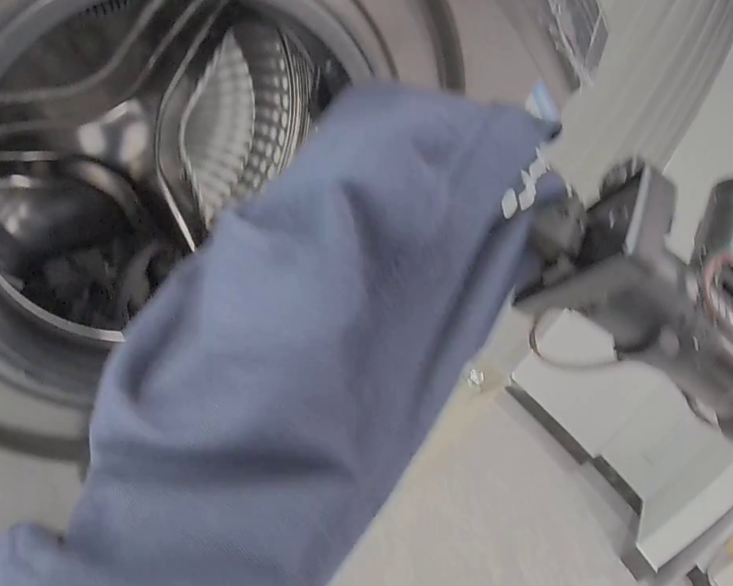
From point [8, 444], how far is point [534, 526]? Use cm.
~142.0cm

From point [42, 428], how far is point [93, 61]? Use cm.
~38.5cm

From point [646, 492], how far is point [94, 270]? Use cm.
~291.4cm

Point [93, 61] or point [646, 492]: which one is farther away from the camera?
point [646, 492]

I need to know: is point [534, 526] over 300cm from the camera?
no

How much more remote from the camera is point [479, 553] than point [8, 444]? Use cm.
~64.7cm

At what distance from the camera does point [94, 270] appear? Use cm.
~34.9cm

